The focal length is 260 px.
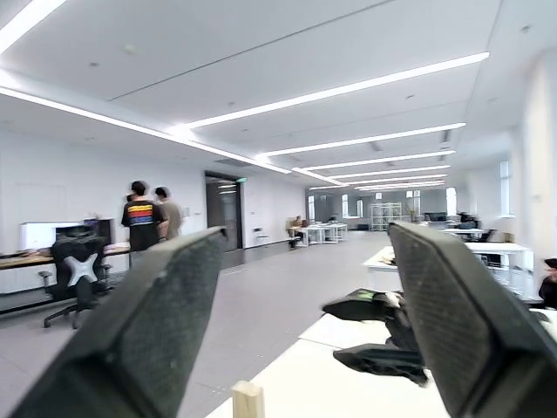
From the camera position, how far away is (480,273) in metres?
0.058

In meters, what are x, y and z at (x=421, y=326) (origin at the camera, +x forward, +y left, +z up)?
(0.072, -0.040, -0.033)

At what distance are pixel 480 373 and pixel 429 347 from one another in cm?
1.9

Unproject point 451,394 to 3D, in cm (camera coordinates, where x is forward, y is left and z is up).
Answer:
(5.9, -4.1, -4.4)

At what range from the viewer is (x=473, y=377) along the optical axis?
5.2 centimetres

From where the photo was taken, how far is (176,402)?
6.4cm

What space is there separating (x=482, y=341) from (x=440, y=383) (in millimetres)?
22

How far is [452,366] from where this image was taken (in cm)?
5.8

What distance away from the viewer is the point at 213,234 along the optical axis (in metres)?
0.087

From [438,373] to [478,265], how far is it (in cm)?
2.9

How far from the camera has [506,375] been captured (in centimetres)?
4.6

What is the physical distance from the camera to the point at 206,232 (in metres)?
0.086

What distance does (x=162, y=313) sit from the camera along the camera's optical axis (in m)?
0.061

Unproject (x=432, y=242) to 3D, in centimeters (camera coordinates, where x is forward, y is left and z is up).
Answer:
(6.8, -4.1, -0.9)

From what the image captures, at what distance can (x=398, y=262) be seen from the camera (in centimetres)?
8.8
